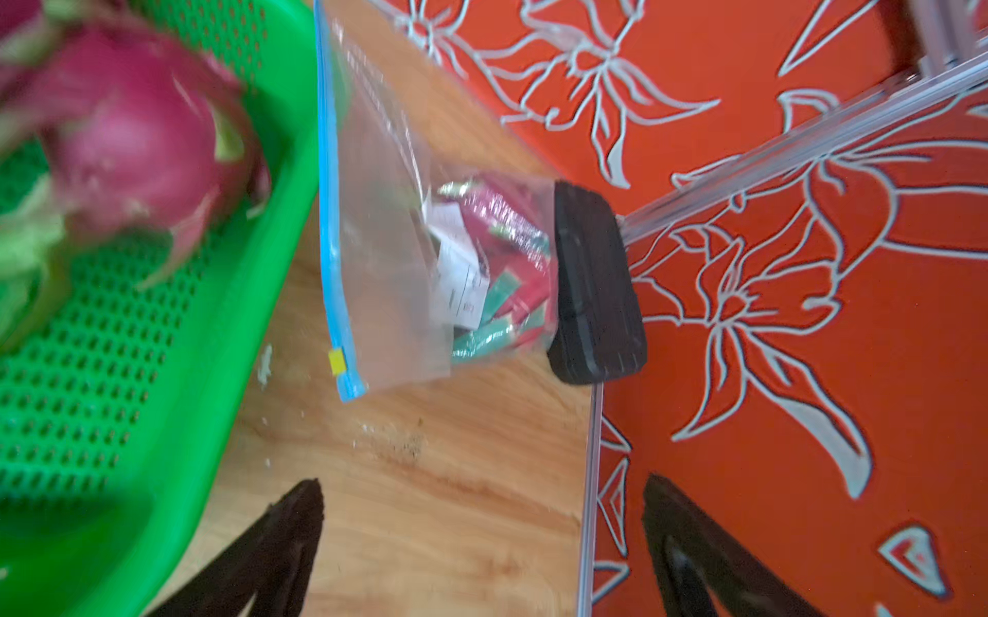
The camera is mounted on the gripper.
Camera directions only: what left/right, up/down and forward/back move takes the smooth blue strip near <351, 386> to the bag near <437, 234>? Report lengths in m.
=> right by 0.04 / up by 0.10 / forward by 0.10
Pretend the robot grabs the smooth blue strip and brings it to the green perforated tray near <121, 388>. Does the gripper carry it left or right in the frame?
=> left
Does the green perforated tray near <121, 388> need to move down or up in the image so that it reaches the bag near <437, 234>?
=> up
